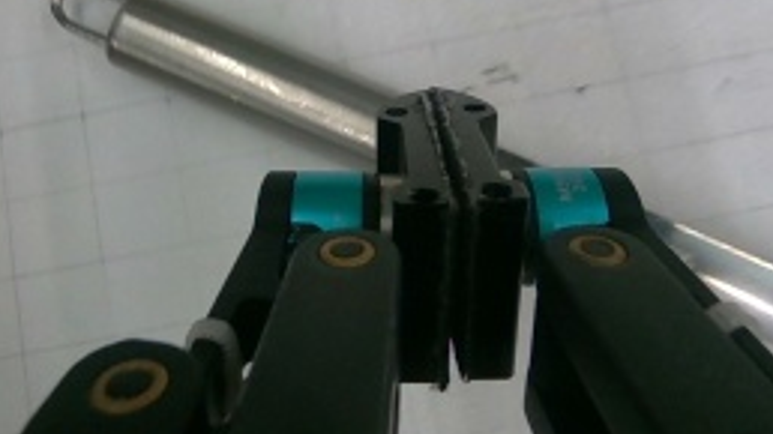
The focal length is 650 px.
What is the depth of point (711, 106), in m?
0.166
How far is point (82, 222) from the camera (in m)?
0.170
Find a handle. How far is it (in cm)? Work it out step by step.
Position in the image: (241, 79)
Opposite edges: (208, 90), (232, 32)
Apparent span = sqrt((232 - 208)**2 + (90 - 32)**2) = 63 px
Actual span ~ 1.6 cm
Depth = focal length * actual span / apparent span = 650 * 1.6 / 63 = 16.5 cm
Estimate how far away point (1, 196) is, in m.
0.172
